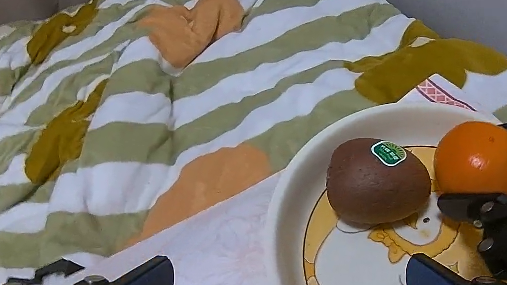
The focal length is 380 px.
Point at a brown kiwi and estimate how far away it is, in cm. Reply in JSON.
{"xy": [379, 181], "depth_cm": 20.5}
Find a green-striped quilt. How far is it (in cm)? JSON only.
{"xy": [139, 85], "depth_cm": 57.2}
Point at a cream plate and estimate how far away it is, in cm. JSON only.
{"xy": [291, 186], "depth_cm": 21.8}
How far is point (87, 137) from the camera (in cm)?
49.5
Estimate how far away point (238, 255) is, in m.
0.229
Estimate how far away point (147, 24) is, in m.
0.670
